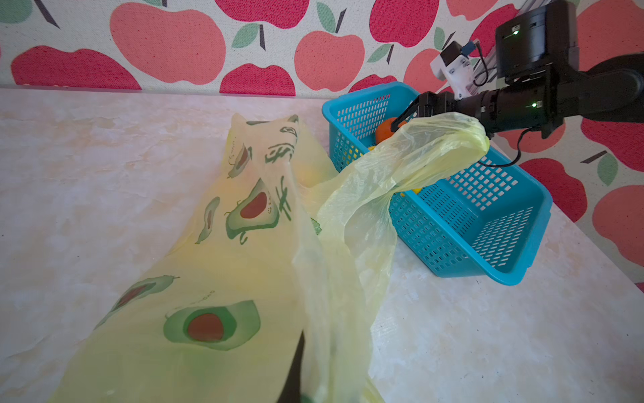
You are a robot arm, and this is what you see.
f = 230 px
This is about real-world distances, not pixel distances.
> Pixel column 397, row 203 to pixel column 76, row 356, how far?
0.391 m
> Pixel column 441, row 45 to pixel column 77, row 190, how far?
0.844 m
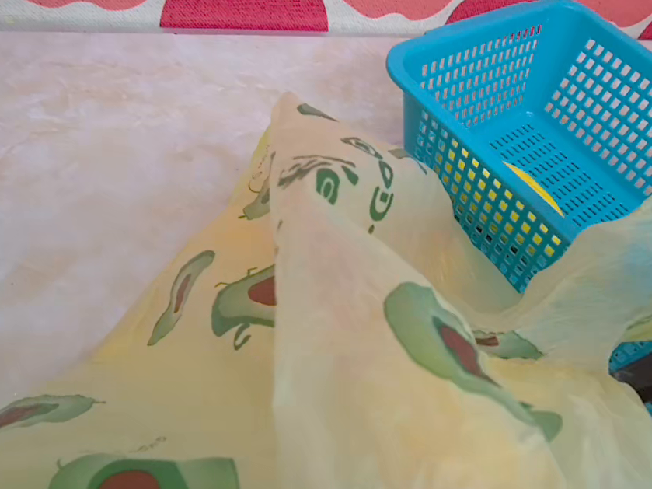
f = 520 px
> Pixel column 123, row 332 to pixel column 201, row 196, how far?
0.120 m
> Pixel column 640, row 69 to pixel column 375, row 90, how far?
0.250 m
